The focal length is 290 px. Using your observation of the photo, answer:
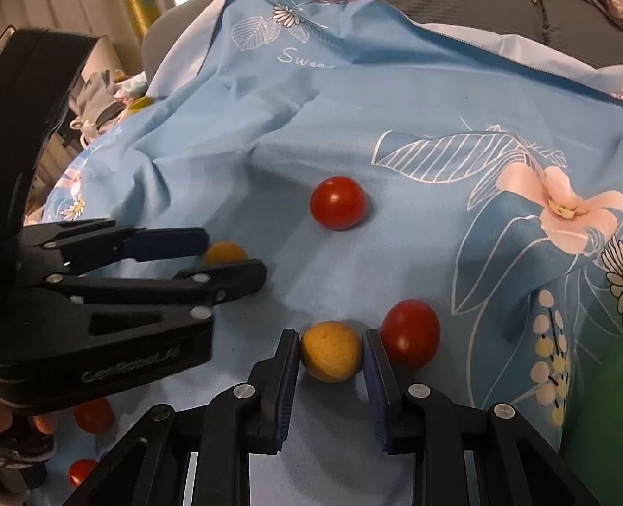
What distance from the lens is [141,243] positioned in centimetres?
13.9

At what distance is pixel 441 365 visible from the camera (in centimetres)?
11.0

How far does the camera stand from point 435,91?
0.252 m

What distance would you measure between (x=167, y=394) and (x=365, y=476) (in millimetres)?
110

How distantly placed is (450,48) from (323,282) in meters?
0.383

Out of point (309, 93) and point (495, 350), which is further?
point (309, 93)

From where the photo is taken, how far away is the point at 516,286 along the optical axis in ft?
0.327

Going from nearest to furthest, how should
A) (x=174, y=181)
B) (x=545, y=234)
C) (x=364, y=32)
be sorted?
(x=545, y=234) < (x=174, y=181) < (x=364, y=32)

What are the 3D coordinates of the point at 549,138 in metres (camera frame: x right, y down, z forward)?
(0.203, -0.104, 0.168)

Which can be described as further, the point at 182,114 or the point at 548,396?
the point at 182,114

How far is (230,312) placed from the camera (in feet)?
0.494

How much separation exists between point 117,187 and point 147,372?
0.742 ft

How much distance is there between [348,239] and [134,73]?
4.191ft

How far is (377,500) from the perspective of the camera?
0.264ft

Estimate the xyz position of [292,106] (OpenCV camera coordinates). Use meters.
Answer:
(-0.020, -0.140, 0.248)

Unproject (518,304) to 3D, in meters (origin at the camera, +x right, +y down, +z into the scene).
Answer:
(0.086, 0.021, 0.095)

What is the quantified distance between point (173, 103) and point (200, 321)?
407mm

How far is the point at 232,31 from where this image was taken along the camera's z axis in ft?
1.121

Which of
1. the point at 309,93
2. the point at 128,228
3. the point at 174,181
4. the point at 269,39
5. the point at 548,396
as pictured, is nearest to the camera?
the point at 548,396

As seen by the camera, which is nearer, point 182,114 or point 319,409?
point 319,409

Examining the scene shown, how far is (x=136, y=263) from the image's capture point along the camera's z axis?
189mm

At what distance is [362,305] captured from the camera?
0.137 meters

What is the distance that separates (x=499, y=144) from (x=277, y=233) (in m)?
0.150
